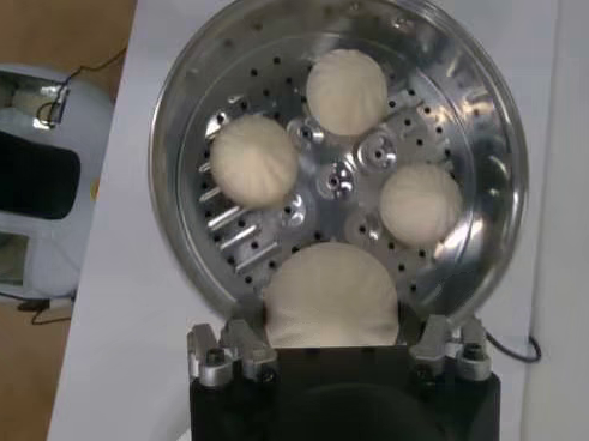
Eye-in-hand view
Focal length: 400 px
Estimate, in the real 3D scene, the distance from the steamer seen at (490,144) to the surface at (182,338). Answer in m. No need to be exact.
around 0.40 metres
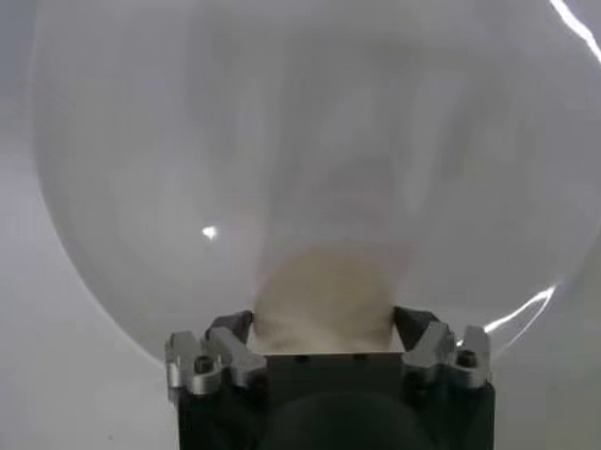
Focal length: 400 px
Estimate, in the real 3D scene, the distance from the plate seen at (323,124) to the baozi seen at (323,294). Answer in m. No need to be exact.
around 0.10 metres
